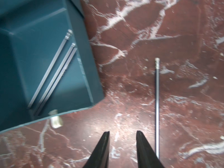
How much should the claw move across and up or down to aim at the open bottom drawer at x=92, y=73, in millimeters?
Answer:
53 millimeters left, 29 millimeters up
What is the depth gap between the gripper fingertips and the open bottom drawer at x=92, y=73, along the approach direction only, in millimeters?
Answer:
around 90 millimeters
